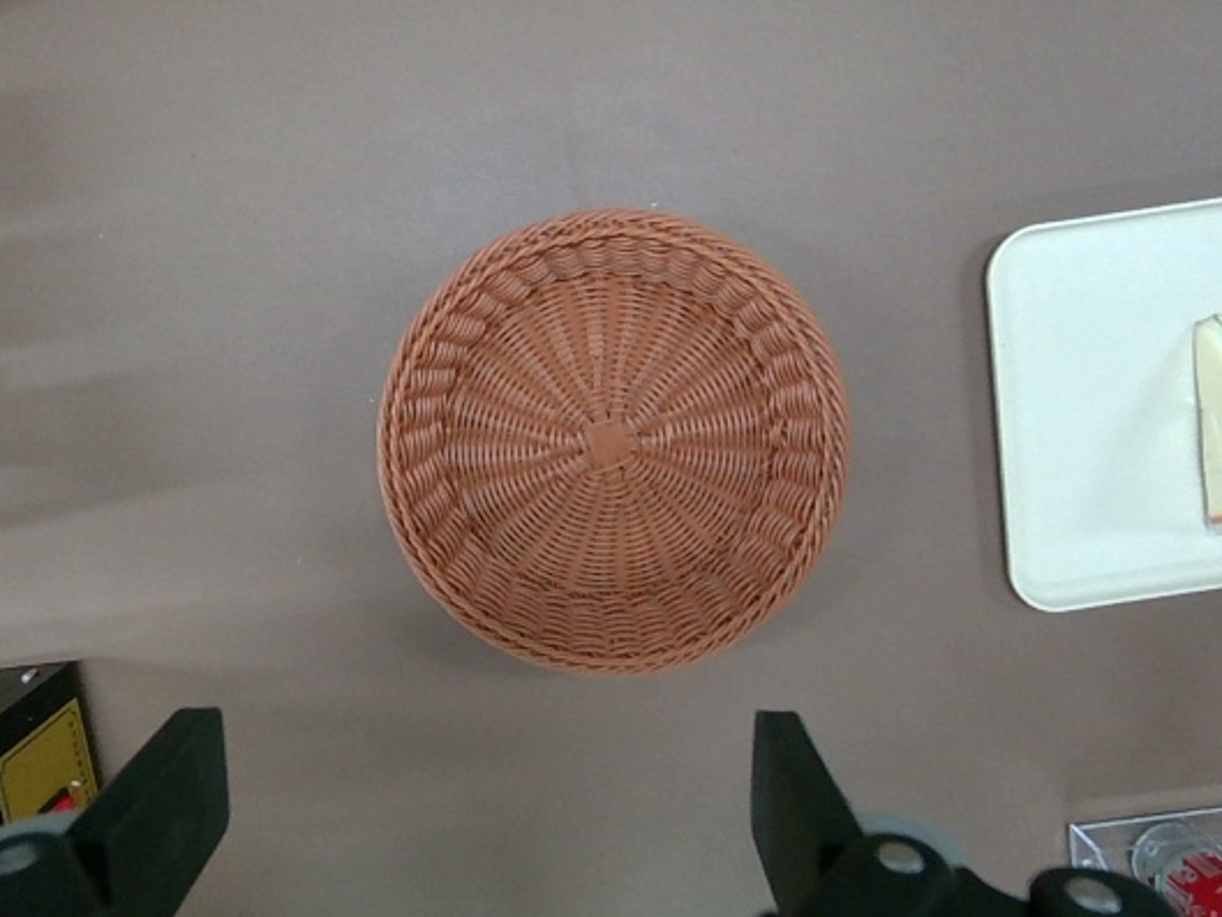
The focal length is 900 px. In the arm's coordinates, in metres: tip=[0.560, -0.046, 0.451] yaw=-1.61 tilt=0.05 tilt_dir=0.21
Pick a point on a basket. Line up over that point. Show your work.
Basket: at (611, 472)
Going straight down, the gripper lands at: (550, 440)
Offset right in the picture ≈ 0.041 m
Offset up in the picture ≈ -0.022 m
Picture right, in the arm's axes = (cos(yaw), sin(yaw)) = (cos(-1.61), sin(-1.61)) = (-0.039, -0.999)
Picture up, in the arm's axes = (-sin(yaw), cos(yaw)) = (0.999, -0.039)
Move = offset right * picture right + offset up * picture up = 0.041 * (-0.039, -0.999) + (-0.022) * (0.999, -0.039) = (-0.024, -0.040) m
New position = tip + move = (0.560, -0.046) + (-0.024, -0.040) = (0.536, -0.086) m
Distance to move = sqrt((-0.024)^2 + (-0.040)^2) = 0.047 m
Lined up already (within 0.02 m)? 0.047 >= 0.02, so no
